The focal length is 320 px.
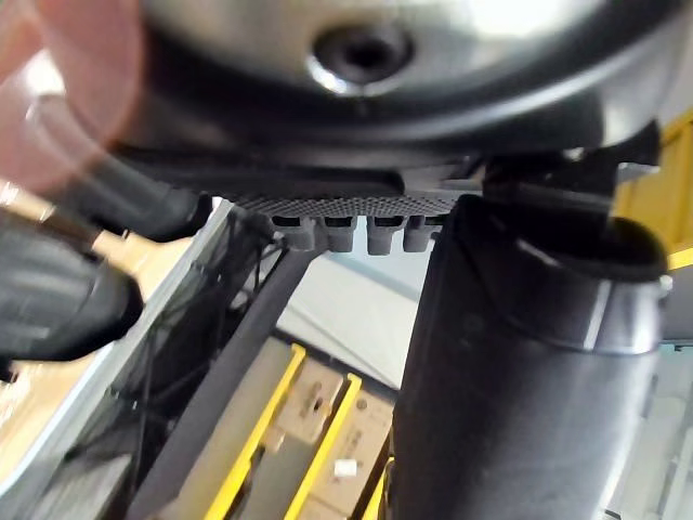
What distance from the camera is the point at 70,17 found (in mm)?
41

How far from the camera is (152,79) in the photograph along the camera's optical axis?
4.3cm

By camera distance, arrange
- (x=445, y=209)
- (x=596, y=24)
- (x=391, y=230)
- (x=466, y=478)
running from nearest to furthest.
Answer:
(x=596, y=24)
(x=466, y=478)
(x=445, y=209)
(x=391, y=230)

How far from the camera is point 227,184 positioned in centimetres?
6.1

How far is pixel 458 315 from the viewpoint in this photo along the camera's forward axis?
0.180 ft

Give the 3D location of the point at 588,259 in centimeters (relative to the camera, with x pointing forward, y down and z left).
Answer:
(4.4, -0.2, -3.1)

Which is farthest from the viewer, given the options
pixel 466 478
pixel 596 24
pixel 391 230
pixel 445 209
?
pixel 391 230

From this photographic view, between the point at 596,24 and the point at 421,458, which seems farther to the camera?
the point at 421,458

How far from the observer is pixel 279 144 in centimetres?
4.8

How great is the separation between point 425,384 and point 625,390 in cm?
3.0

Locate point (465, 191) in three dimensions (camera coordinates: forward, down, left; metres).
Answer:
(0.061, -0.016, -0.020)

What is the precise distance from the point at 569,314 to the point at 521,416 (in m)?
0.017

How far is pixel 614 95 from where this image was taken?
0.130ft

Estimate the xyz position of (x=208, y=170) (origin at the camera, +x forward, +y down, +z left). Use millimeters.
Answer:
(56, -18, 26)

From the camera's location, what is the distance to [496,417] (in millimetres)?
50

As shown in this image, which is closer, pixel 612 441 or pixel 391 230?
pixel 612 441

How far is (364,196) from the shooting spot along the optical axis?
0.222 feet

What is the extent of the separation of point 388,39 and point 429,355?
49mm

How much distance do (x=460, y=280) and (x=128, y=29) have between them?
0.057 metres

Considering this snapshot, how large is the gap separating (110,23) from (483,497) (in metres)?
0.087

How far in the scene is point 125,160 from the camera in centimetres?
5.6

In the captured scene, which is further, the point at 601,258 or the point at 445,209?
the point at 445,209
